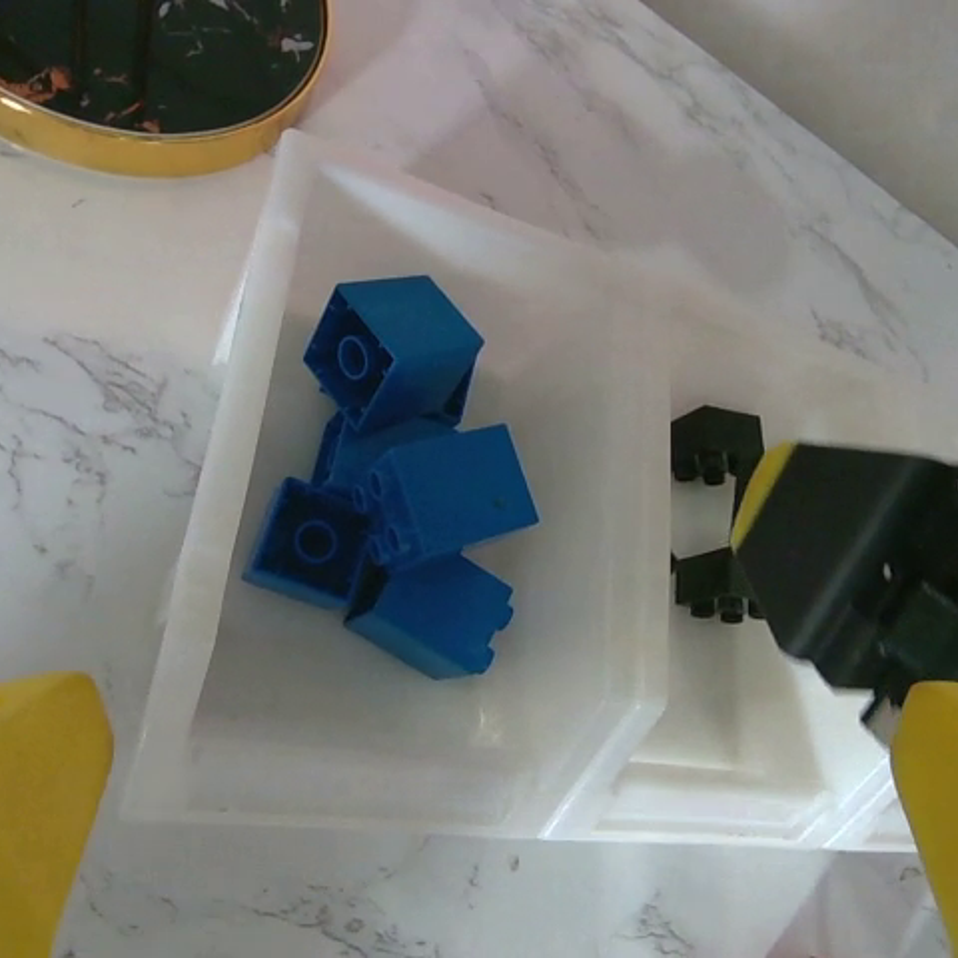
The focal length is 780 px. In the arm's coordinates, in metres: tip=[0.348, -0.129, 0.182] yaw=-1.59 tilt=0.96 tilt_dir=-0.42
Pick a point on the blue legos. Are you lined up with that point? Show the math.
Blue legos: pixel (398, 523)
Going straight down, the gripper lands at: (232, 730)
Gap right in the image ≈ 0.027 m
Gap up in the image ≈ 0.055 m
Image right, in the arm's axes = (cos(yaw), sin(yaw)) = (cos(-1.59), sin(-1.59)) = (-0.019, -1.000)
Image up, in the arm's axes = (-sin(yaw), cos(yaw)) = (1.000, -0.019)
Move = gap right × image right + gap up × image up = 0.027 × (-0.019, -1.000) + 0.055 × (1.000, -0.019) = (0.054, -0.028) m
Target = tip + move = (0.348, -0.129) + (0.054, -0.028) = (0.402, -0.157) m
Length of the move = √(0.054² + (-0.028)²) = 0.061 m
Lined up (within 0.02 m)? 0.061 ≥ 0.02, so no
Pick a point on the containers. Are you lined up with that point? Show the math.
Containers: pixel (645, 499)
Going straight down, the gripper lands at: (232, 730)
Gap right in the image ≈ 0.098 m
Gap up in the image ≈ 0.068 m
Image right, in the arm's axes = (cos(yaw), sin(yaw)) = (cos(-1.59), sin(-1.59)) = (-0.019, -1.000)
Image up, in the arm's axes = (-sin(yaw), cos(yaw)) = (1.000, -0.019)
Move = gap right × image right + gap up × image up = 0.098 × (-0.019, -1.000) + 0.068 × (1.000, -0.019) = (0.066, -0.099) m
Target = tip + move = (0.348, -0.129) + (0.066, -0.099) = (0.414, -0.228) m
Length of the move = √(0.066² + (-0.099)²) = 0.119 m
Lined up (within 0.02 m)? 0.119 ≥ 0.02, so no
